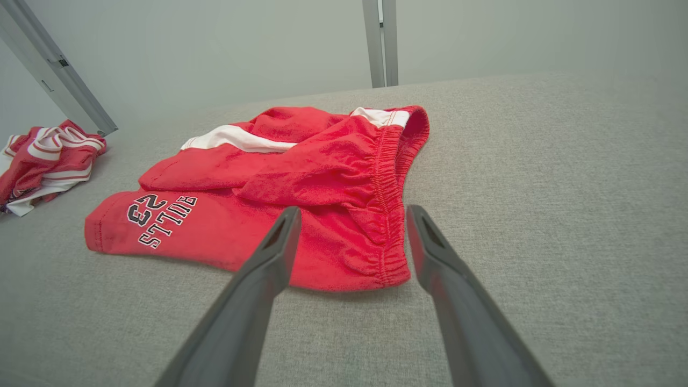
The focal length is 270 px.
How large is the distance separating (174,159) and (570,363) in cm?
38.0

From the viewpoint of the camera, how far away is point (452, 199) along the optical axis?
22.7 centimetres

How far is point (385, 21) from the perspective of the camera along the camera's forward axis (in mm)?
646

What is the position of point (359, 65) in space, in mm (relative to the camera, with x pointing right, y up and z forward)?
(44, 347, 722)

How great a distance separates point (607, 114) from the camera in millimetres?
285

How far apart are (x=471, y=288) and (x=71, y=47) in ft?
4.064

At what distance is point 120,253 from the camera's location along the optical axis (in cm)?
25.1

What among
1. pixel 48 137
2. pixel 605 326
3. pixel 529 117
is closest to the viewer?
pixel 605 326

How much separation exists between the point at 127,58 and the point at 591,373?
1.156 meters

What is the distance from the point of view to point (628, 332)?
0.475ft

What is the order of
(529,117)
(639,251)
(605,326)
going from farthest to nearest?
(529,117), (639,251), (605,326)

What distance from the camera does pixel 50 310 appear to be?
0.231 m

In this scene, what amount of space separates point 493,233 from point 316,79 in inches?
27.21

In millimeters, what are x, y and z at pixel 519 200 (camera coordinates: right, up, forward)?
(145, -6, 216)

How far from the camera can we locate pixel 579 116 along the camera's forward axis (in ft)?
0.944

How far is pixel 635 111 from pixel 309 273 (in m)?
0.397

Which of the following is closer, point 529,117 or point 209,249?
point 209,249

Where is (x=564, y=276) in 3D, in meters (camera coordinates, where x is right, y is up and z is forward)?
(0.146, -0.056, 0.171)

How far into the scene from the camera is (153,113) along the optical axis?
91.1 cm

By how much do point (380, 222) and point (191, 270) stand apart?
0.167 metres

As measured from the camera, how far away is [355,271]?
0.174 metres

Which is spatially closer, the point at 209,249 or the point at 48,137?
the point at 209,249

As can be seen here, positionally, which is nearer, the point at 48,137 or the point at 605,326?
the point at 605,326
